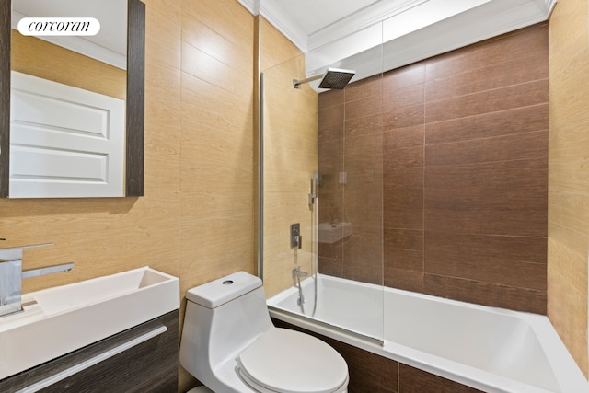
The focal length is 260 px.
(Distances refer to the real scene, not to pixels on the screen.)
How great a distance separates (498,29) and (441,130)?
2.23 feet

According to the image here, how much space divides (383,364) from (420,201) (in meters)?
1.16

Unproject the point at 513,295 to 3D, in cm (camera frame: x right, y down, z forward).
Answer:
(141, 64, 164)

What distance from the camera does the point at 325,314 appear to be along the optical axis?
1.62 meters

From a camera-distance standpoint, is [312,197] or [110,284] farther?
[312,197]

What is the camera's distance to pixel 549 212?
60.5 inches

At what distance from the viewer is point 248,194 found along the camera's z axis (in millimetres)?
1730

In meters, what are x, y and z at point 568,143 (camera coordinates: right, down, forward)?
(1.40, -0.27, 1.30)

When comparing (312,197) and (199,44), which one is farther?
(312,197)

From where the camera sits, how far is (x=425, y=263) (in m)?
1.92

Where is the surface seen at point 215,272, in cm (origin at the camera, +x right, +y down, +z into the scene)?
(-46, 45, 150)

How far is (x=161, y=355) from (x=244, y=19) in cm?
191

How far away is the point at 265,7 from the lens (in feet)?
5.68

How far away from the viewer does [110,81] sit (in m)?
1.03

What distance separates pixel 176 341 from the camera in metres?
1.06

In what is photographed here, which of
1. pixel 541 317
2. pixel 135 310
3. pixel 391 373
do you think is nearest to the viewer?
pixel 135 310

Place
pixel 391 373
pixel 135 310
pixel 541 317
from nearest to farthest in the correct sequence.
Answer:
1. pixel 135 310
2. pixel 391 373
3. pixel 541 317

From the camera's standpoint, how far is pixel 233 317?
1.31m

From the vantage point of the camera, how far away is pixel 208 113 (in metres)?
1.44

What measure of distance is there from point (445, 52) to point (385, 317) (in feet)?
6.48

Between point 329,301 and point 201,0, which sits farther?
point 329,301

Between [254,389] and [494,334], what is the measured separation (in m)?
1.54

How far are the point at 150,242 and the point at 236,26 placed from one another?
140 centimetres
